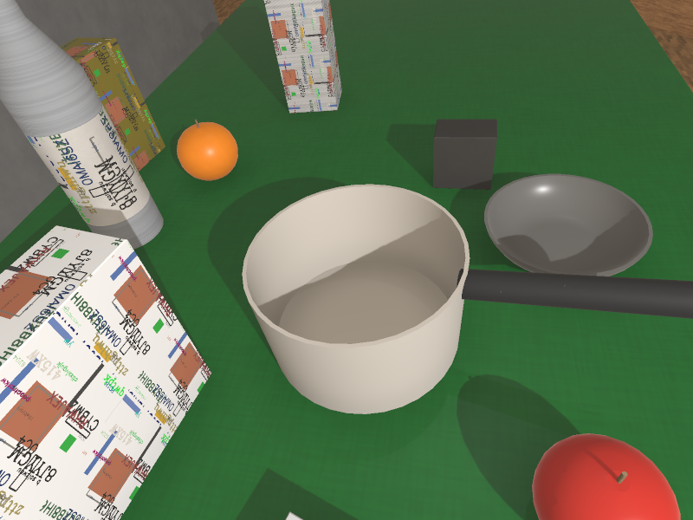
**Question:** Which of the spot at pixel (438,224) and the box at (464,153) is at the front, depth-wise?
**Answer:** the spot at pixel (438,224)

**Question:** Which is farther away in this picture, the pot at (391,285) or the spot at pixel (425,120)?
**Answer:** the spot at pixel (425,120)

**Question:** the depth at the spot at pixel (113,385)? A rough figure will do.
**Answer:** 12 inches

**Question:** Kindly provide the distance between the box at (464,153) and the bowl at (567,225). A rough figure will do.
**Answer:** 5 inches

